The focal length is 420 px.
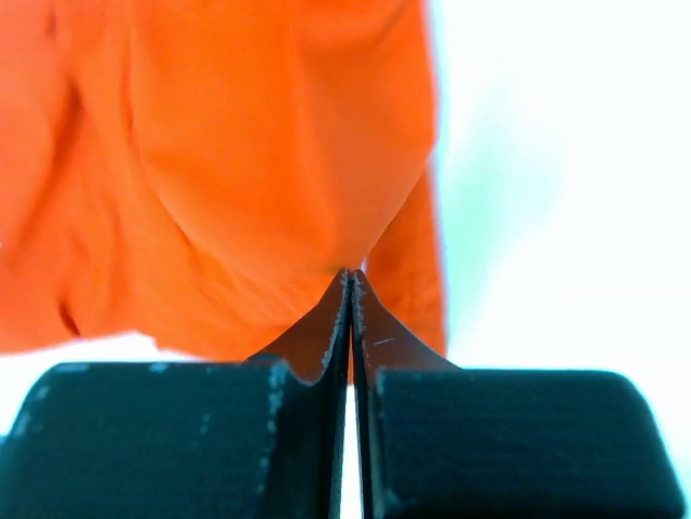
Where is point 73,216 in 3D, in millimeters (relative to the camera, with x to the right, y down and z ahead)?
(-195, -34, 300)

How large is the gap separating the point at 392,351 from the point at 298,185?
0.175 metres

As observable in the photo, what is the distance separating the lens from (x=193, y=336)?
0.973 ft

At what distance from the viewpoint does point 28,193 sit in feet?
0.954

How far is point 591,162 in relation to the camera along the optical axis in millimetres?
263

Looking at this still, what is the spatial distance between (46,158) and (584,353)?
1.231 feet

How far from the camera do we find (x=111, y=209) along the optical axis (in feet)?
0.971

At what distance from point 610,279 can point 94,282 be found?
352 mm

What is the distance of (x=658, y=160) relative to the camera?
258mm

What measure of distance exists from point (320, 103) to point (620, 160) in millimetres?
187

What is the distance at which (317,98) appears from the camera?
0.787 ft

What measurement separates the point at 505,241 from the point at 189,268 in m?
0.209

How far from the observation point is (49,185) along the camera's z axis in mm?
292

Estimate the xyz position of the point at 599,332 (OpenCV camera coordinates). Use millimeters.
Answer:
(157, 42, 265)

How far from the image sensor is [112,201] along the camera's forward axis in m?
0.294

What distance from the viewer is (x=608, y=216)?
0.262 m

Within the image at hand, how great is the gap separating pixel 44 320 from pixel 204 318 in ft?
0.416

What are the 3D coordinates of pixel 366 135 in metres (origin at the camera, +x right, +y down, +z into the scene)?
(0.010, -0.074, 0.245)
